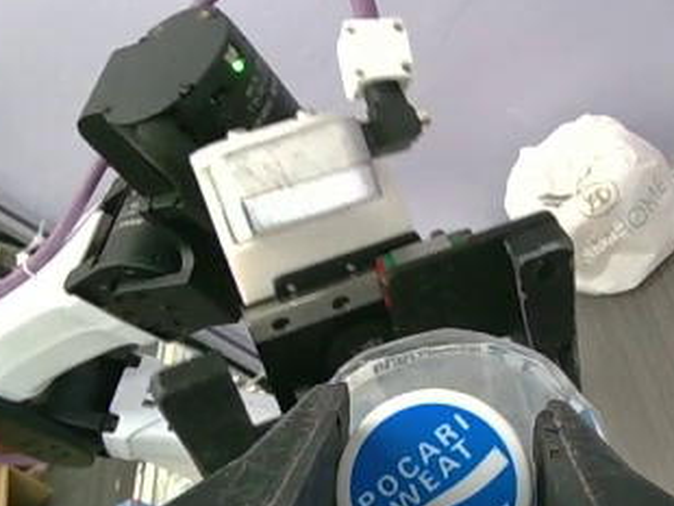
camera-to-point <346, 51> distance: 0.24 meters
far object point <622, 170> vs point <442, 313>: point <622, 170>
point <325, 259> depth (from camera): 0.27 meters
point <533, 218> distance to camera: 0.27 meters
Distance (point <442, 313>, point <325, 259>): 0.04 meters
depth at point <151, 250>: 0.38 meters
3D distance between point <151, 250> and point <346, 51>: 0.17 meters
